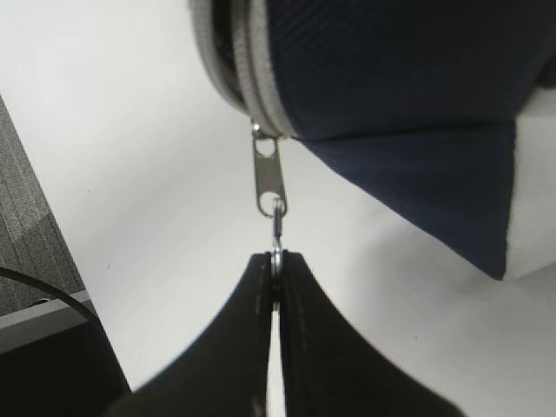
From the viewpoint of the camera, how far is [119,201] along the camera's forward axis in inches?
9.91

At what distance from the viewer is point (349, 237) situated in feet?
0.705

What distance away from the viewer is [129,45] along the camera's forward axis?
28.1cm

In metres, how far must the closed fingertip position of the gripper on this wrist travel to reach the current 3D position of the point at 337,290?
0.098

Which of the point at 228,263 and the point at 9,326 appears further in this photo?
the point at 9,326

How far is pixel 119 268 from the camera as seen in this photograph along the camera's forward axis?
0.242 m

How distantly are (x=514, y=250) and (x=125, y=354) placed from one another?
20.0 centimetres

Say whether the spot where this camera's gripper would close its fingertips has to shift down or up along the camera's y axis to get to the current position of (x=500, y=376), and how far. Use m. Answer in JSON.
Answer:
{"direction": "down", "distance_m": 0.052}

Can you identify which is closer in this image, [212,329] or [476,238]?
[212,329]

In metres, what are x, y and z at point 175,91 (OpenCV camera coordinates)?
(-0.064, -0.062, 0.262)

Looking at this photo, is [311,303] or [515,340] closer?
[311,303]

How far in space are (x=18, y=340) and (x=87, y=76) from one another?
1.512 feet

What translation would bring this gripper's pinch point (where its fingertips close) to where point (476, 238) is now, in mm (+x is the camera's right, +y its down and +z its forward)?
(78, -7, 47)

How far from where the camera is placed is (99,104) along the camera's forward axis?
0.274 metres

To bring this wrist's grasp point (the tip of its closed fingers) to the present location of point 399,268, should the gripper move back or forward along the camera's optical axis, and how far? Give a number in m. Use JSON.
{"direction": "forward", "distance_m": 0.083}

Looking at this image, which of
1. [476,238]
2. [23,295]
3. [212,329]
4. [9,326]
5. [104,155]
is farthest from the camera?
[23,295]

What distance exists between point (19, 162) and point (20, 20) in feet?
3.656

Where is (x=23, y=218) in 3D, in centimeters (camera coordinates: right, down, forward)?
(-72.7, 7.3, 121.5)

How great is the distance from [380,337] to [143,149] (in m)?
0.169

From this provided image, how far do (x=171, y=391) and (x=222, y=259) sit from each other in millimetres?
170

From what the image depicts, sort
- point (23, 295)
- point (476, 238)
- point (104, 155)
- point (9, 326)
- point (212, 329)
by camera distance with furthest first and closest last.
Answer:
point (23, 295) → point (9, 326) → point (104, 155) → point (476, 238) → point (212, 329)

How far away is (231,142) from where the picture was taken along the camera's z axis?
244 millimetres

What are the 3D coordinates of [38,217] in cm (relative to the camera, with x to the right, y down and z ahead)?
(-67.1, 6.9, 119.5)

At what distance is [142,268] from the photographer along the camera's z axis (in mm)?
240

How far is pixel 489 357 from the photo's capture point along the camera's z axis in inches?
7.23

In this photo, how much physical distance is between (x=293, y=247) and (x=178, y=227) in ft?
0.222

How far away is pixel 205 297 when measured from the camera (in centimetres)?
22.8
